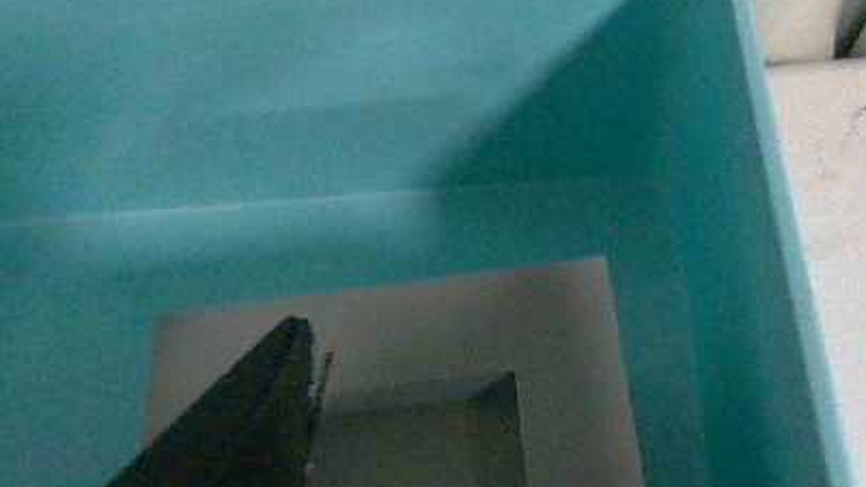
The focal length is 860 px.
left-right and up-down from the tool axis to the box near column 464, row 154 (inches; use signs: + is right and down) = (-1.0, 2.7)
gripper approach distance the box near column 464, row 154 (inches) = 5.9
